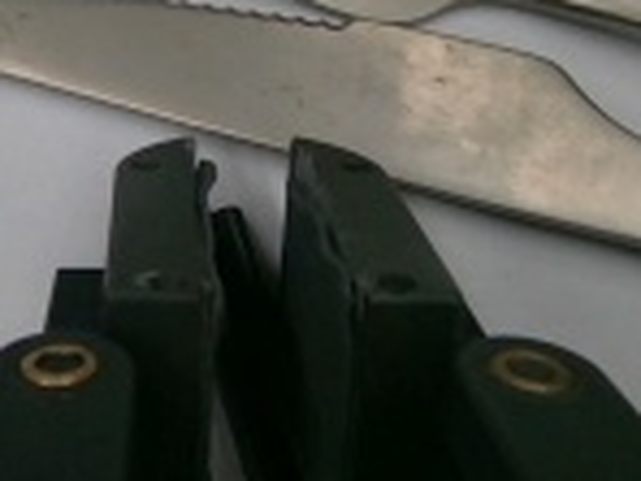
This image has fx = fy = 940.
closer to viewer the knife @ 439,119 vs pixel 357,240 - pixel 357,240
pixel 210,28 depth value - 11.7 centimeters
pixel 314,405 depth value - 8.1 centimeters
pixel 166,288 camera distance - 7.4 centimeters
camera-to-pixel 443,231 distance - 11.7 centimeters
pixel 448,106 depth estimate - 12.0 centimeters
pixel 49,41 z distance from camera - 11.6 centimeters
